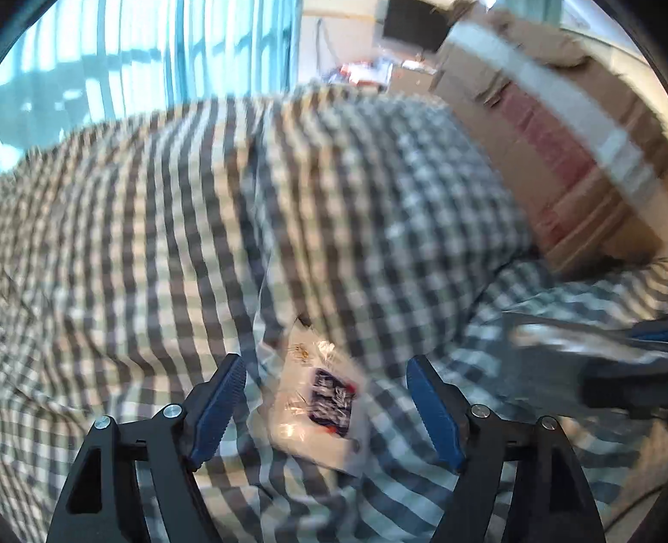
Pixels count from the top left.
| the spot at pixel x=417, y=98 depth (from camera) (mm) | 245 |
| distance camera to the spot at pixel x=211, y=265 (mm) | 138 |
| the spot at pixel x=241, y=148 distance from viewpoint (mm) | 166 |
| viewer distance to the spot at pixel x=542, y=222 (mm) | 120 |
